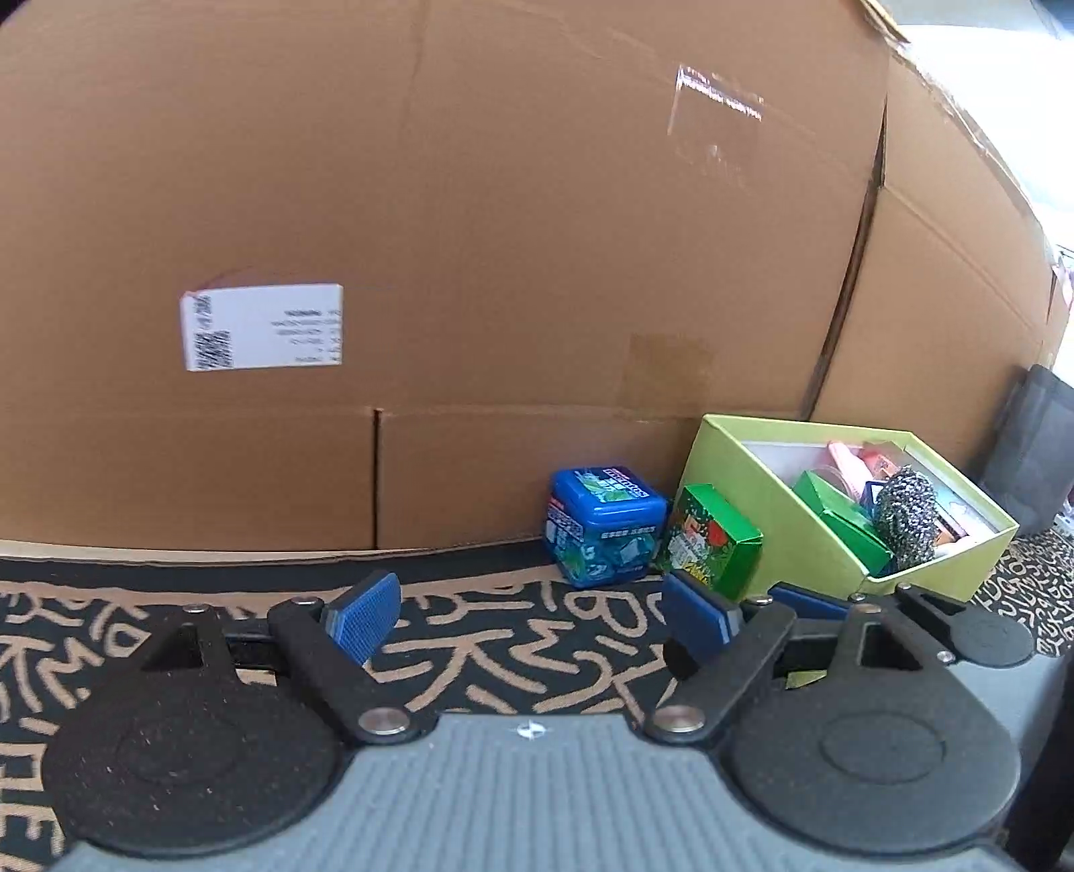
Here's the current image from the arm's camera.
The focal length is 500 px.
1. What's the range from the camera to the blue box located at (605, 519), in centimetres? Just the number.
26.1
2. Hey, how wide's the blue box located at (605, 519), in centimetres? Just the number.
6.8
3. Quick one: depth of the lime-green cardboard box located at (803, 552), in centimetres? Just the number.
22.4
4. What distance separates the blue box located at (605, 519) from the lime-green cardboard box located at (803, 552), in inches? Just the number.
4.1
